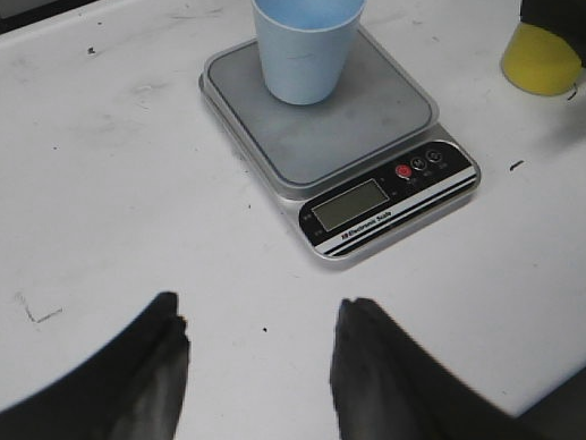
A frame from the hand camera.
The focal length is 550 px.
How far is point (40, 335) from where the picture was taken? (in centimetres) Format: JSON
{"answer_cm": 36.0}
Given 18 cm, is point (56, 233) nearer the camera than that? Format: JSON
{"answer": false}
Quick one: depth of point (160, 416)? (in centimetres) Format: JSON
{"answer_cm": 9.7}
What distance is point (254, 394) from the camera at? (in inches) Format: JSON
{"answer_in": 13.7}
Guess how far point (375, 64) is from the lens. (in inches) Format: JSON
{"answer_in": 17.6}
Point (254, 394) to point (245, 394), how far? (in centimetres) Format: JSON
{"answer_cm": 0.6}
